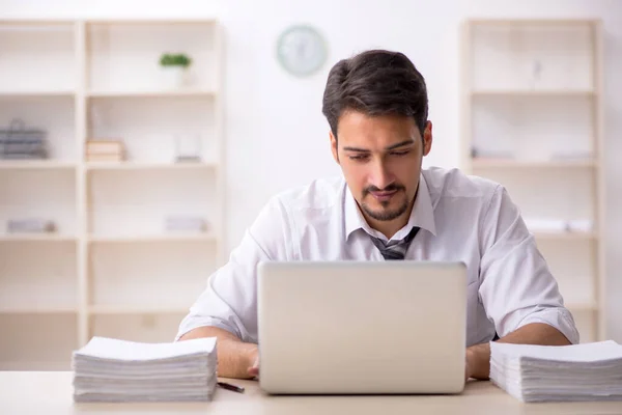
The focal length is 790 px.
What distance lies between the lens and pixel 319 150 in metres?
4.62

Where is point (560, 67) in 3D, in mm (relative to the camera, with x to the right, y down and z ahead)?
(1486, -831, 4688)

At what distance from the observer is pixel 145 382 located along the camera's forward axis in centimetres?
129

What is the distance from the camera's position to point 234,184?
15.2ft

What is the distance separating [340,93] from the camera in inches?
74.9

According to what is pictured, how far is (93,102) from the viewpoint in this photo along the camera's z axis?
15.2 feet

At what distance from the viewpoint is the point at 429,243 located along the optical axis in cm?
197

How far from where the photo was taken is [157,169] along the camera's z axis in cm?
465

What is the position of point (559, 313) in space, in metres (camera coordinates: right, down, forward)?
(0.56, 0.24, 1.76)

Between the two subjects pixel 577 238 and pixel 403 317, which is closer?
pixel 403 317

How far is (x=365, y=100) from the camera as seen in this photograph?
6.03 ft

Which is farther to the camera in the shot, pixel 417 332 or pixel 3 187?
pixel 3 187

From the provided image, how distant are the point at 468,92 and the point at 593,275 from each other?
1.32 metres

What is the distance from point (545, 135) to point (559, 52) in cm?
51

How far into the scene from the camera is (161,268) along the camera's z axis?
4656 millimetres

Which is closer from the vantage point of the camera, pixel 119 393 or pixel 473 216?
pixel 119 393

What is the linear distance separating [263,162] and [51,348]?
5.52ft

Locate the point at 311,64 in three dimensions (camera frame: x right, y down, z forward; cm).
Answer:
(0, -84, 463)

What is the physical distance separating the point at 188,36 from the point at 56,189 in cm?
120

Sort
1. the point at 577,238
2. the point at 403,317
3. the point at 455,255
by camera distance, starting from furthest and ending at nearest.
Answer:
1. the point at 577,238
2. the point at 455,255
3. the point at 403,317

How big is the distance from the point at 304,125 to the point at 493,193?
2.68 meters

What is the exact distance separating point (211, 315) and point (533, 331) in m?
0.74

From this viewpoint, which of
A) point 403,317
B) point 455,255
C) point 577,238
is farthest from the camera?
point 577,238
